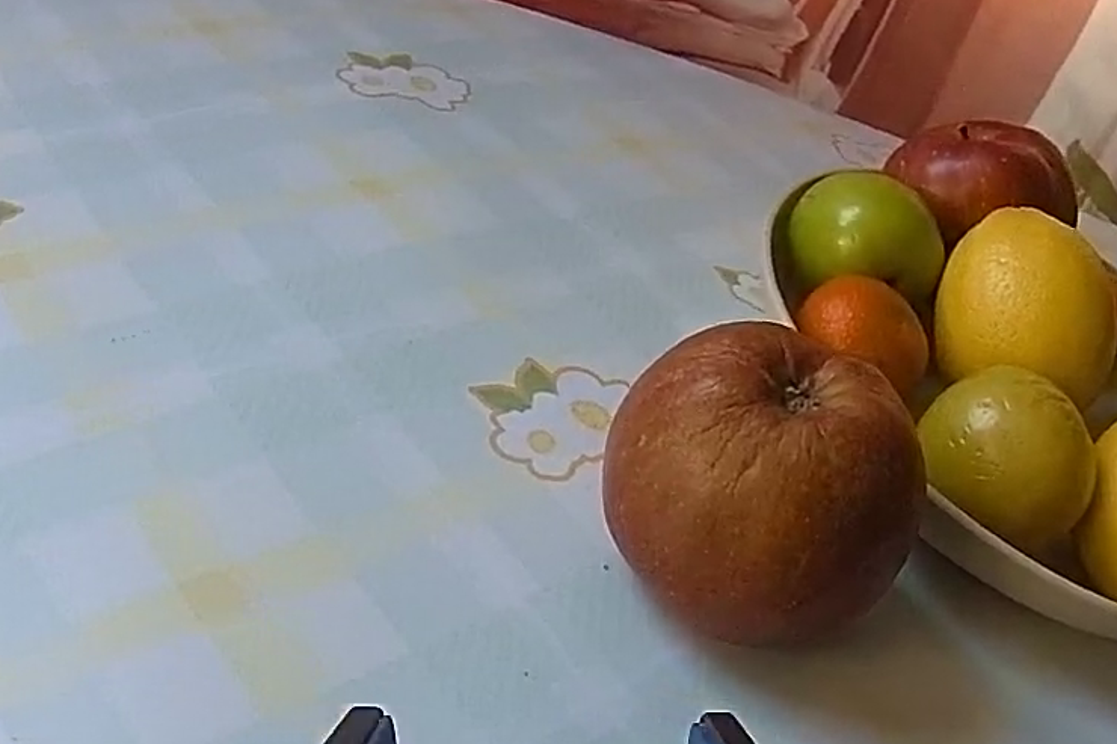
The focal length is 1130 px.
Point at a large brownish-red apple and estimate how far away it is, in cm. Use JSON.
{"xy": [763, 479], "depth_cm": 20.3}
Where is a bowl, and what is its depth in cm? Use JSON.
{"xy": [954, 533], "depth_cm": 24.7}
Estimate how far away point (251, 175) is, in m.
0.303
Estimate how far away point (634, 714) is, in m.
0.215
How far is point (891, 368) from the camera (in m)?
0.277
